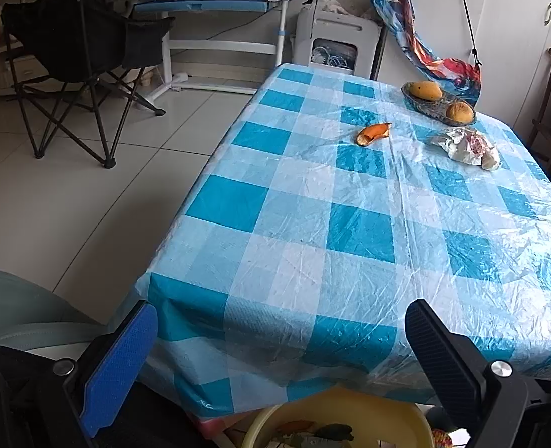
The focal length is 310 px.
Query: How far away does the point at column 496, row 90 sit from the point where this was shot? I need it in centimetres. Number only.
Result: 108.4
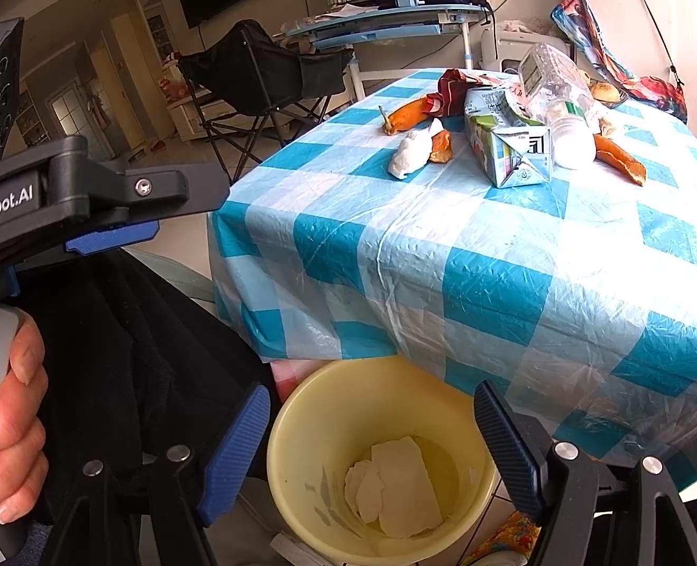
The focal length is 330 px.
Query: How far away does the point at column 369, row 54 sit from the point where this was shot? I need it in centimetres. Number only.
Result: 141.1
